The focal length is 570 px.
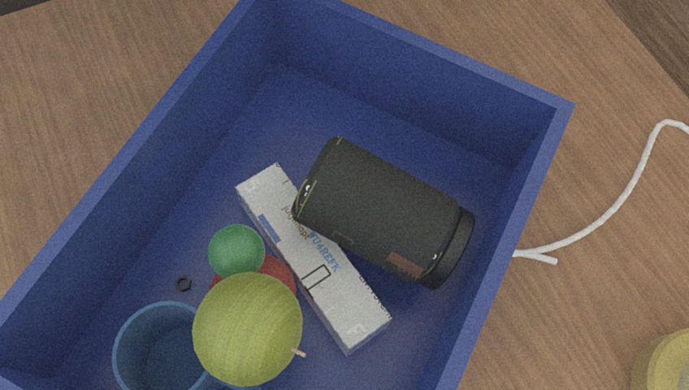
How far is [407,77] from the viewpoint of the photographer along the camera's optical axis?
534 millimetres

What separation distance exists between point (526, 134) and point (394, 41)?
5.79 inches

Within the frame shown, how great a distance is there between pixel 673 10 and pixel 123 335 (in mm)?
747

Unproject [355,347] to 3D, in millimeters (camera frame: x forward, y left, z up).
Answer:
(477, -9, -128)

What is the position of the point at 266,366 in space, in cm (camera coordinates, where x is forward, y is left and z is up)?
(36.7, 5.1, -11.1)

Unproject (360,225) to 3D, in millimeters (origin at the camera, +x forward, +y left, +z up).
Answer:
(442, -12, -24)

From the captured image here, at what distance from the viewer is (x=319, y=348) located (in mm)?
498

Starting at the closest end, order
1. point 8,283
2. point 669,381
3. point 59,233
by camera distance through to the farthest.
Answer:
1. point 59,233
2. point 669,381
3. point 8,283

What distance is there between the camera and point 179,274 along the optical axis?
0.520 meters

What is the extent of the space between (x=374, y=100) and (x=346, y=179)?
178mm

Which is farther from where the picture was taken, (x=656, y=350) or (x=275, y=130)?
(x=275, y=130)

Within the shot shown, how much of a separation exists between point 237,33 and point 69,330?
0.288m

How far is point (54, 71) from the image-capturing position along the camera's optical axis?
0.606 metres

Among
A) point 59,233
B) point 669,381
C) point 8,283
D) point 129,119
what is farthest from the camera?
point 129,119

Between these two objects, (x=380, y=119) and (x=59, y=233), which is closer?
(x=59, y=233)

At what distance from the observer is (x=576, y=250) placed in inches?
21.65

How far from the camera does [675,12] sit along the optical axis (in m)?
0.731

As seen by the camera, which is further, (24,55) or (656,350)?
(24,55)

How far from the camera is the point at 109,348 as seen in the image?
1.609ft

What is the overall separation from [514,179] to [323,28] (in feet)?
0.743

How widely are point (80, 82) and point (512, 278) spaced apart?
0.484m

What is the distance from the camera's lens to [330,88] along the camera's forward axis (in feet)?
2.001

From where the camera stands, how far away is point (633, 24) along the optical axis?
0.801m
